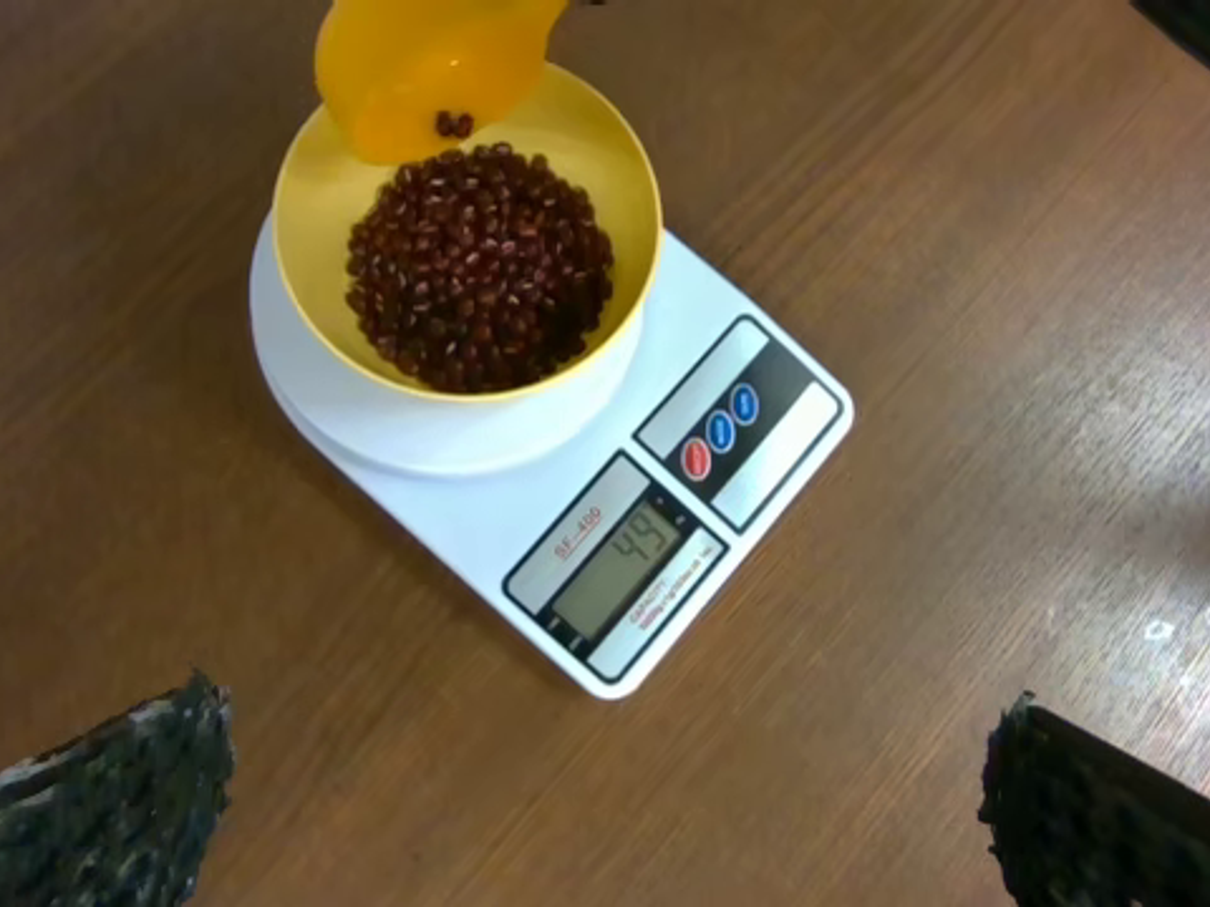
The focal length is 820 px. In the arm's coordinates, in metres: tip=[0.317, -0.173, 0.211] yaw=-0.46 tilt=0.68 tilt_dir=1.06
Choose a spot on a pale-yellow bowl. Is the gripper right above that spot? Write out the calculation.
Pale-yellow bowl: pixel (565, 124)
Spot straight below the gripper: (593, 674)
Offset right in the picture: about -0.013 m
Offset up in the picture: about 0.186 m
Picture right, in the arm's axes = (cos(yaw), sin(yaw)) = (cos(-0.46), sin(-0.46)) = (0.896, -0.444)
Picture up, in the arm's axes = (-sin(yaw), cos(yaw)) = (0.444, 0.896)
Move = offset right * picture right + offset up * picture up = -0.013 * (0.896, -0.444) + 0.186 * (0.444, 0.896) = (0.071, 0.172) m
Goal = tip + move = (0.317, -0.173) + (0.071, 0.172) = (0.388, -0.001) m
Distance to move = sqrt(0.071^2 + 0.172^2) = 0.186 m
Lined up (within 0.02 m)? 0.186 >= 0.02, so no
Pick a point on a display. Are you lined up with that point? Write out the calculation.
Display: pixel (601, 590)
Spot straight below the gripper: (593, 674)
Offset right in the picture: about 0.002 m
Offset up in the picture: about 0.030 m
Picture right, in the arm's axes = (cos(yaw), sin(yaw)) = (cos(-0.46), sin(-0.46)) = (0.896, -0.444)
Picture up, in the arm's axes = (-sin(yaw), cos(yaw)) = (0.444, 0.896)
Move = offset right * picture right + offset up * picture up = 0.002 * (0.896, -0.444) + 0.030 * (0.444, 0.896) = (0.015, 0.026) m
Goal = tip + move = (0.317, -0.173) + (0.015, 0.026) = (0.332, -0.147) m
Distance to move = sqrt(0.015^2 + 0.026^2) = 0.030 m
Lined up (within 0.02 m)? 0.030 >= 0.02, so no
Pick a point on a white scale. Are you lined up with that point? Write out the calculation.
White scale: pixel (596, 492)
Spot straight below the gripper: (593, 674)
Offset right in the picture: about 0.000 m
Offset up in the picture: about 0.066 m
Picture right, in the arm's axes = (cos(yaw), sin(yaw)) = (cos(-0.46), sin(-0.46)) = (0.896, -0.444)
Picture up, in the arm's axes = (-sin(yaw), cos(yaw)) = (0.444, 0.896)
Move = offset right * picture right + offset up * picture up = 0.000 * (0.896, -0.444) + 0.066 * (0.444, 0.896) = (0.029, 0.059) m
Goal = tip + move = (0.317, -0.173) + (0.029, 0.059) = (0.346, -0.114) m
Distance to move = sqrt(0.029^2 + 0.059^2) = 0.066 m
Lined up (within 0.02 m)? 0.066 >= 0.02, so no
